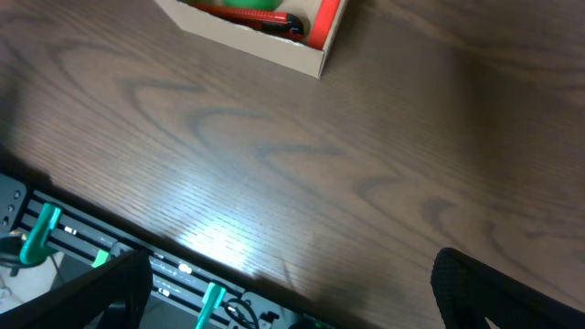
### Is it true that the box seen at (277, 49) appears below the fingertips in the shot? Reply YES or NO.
NO.

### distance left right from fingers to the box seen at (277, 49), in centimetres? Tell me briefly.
1.5 cm to the left or so.

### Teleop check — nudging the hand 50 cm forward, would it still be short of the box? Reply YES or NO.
NO

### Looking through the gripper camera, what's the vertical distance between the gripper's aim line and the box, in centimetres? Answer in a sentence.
Shift 5.0 cm up to line up.

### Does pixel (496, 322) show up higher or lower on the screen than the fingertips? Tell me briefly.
Pixel (496, 322) is lower in the shot.

